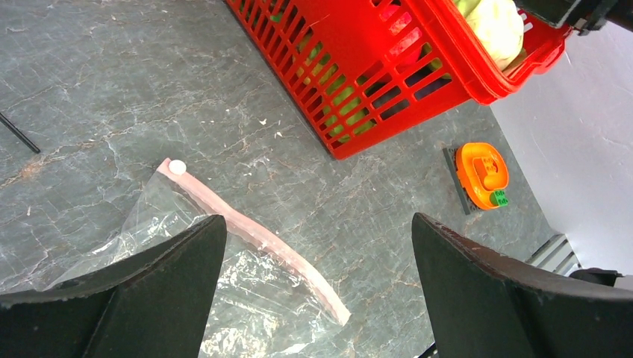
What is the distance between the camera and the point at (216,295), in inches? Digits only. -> 12.3
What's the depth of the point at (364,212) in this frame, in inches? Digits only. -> 17.6
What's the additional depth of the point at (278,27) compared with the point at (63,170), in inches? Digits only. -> 4.3
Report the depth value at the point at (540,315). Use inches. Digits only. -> 2.4
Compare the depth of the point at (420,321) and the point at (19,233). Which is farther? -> point at (420,321)
